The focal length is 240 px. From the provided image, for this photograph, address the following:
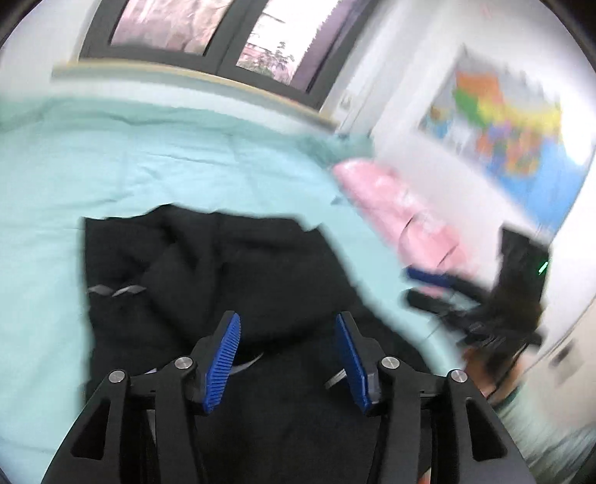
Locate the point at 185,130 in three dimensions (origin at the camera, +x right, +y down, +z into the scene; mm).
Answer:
(-380, -388, 691)

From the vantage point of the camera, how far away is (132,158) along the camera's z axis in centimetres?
46.4

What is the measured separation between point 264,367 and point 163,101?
0.928m

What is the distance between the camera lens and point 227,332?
9.8 cm

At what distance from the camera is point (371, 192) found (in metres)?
0.915

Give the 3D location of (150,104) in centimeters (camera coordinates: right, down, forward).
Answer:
(-52.4, -50.9, 63.7)

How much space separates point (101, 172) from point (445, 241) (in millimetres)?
1043

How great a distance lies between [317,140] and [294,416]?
1079 mm

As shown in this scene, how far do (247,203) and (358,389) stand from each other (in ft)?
1.758

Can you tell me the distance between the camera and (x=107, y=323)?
17.8cm

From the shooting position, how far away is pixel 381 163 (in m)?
1.247

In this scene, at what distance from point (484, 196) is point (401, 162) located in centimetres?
48.5

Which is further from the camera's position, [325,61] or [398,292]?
[325,61]

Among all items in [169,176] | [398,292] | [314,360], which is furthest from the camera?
[398,292]

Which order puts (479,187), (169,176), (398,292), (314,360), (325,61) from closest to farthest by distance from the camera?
(314,360)
(169,176)
(398,292)
(479,187)
(325,61)

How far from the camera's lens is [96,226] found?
0.263 m

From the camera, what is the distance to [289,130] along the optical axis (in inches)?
42.27

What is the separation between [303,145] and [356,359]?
1.099 metres

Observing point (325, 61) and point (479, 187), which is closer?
point (479, 187)

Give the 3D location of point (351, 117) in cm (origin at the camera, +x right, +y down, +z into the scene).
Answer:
(29.2, -67.9, 115.9)

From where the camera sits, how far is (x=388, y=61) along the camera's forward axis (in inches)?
37.07

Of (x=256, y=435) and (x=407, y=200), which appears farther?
(x=407, y=200)

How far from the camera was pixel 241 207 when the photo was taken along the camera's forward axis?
54.2 centimetres
